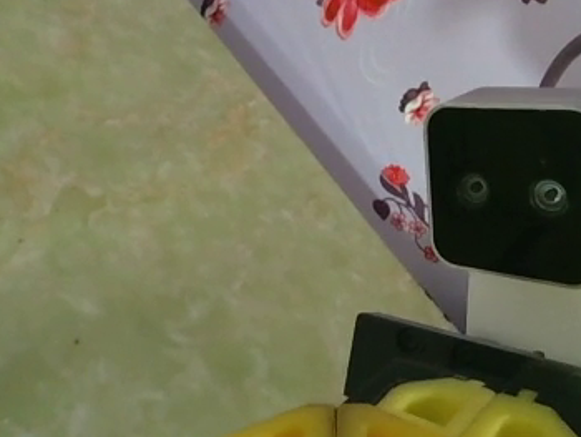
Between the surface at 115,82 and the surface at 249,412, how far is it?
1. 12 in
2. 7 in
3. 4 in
1
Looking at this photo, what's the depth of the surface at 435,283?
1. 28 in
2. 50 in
1
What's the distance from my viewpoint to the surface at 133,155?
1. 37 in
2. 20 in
2
